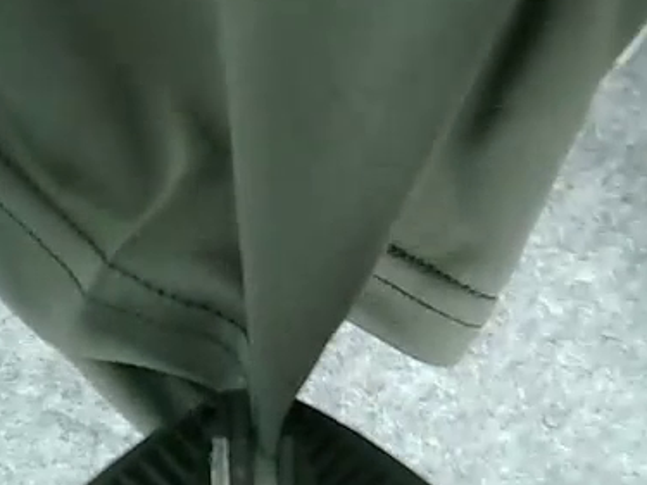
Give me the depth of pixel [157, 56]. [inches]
5.9in
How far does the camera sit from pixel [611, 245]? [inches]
7.3in
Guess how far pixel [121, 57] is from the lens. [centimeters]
14.9cm
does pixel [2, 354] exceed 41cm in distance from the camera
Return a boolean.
false
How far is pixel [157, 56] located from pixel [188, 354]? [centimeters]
6.1cm
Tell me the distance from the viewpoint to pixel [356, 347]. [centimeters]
19.1cm
